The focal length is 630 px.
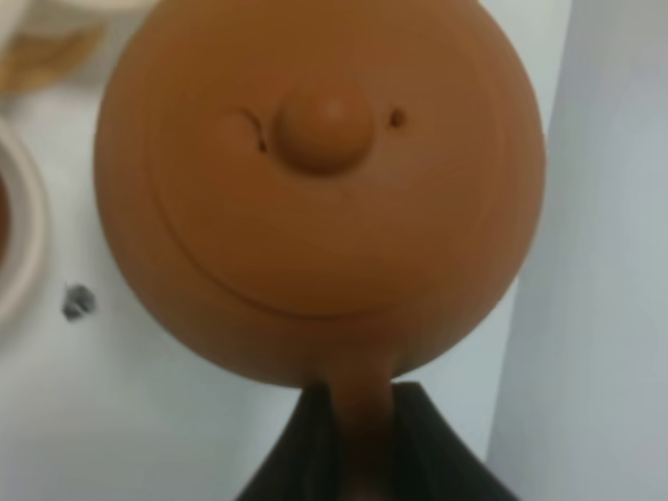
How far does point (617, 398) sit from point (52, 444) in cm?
30.9

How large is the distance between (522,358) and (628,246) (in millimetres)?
93

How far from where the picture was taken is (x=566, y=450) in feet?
1.248

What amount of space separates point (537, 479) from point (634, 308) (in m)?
0.118

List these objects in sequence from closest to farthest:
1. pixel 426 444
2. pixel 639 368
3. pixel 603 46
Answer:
1. pixel 426 444
2. pixel 639 368
3. pixel 603 46

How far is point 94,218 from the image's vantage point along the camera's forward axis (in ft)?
0.584

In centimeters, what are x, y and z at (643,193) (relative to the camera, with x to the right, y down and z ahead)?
(18.4, -3.5, 38.5)

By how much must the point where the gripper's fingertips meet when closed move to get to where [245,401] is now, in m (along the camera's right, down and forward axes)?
(-0.034, 0.023, 0.104)

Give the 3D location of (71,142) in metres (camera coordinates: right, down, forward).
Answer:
(-0.071, -0.029, 0.172)

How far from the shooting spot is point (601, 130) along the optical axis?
40.9 cm

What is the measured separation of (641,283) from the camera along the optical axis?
374 mm

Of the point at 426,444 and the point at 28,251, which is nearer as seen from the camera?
the point at 426,444

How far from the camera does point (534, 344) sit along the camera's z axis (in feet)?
1.326

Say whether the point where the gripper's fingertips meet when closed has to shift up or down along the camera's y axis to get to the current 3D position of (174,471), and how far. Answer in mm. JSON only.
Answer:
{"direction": "down", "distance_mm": 40}

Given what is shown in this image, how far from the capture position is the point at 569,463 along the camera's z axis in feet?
1.240

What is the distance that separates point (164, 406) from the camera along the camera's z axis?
19.9cm

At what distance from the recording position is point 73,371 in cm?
17.6

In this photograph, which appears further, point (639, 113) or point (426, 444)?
point (639, 113)

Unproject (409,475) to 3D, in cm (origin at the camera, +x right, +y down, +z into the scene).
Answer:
(1.1, 3.3, 9.3)

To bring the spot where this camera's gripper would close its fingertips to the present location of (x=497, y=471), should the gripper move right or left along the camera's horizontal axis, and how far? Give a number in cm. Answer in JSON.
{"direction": "right", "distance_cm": 9.3}

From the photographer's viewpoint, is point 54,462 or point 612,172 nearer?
point 54,462

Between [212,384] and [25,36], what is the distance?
117 mm

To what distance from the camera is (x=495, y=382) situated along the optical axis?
1.212ft

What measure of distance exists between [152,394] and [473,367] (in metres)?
0.202

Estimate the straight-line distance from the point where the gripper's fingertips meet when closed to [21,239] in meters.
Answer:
0.074

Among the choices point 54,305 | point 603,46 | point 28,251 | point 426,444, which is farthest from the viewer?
point 603,46

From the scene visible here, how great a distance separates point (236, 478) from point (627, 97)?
0.332m
